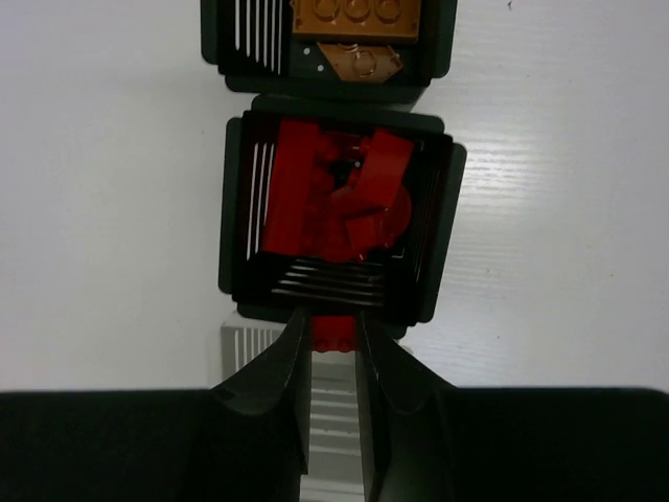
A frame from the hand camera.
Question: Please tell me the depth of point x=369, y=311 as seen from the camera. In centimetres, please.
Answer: 17

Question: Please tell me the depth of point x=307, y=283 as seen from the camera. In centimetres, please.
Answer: 20

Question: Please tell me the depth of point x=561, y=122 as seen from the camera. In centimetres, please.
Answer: 23

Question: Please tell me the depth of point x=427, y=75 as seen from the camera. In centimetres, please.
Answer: 14

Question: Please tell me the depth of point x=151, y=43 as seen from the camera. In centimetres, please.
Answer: 24

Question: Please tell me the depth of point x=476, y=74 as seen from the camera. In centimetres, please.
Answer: 23

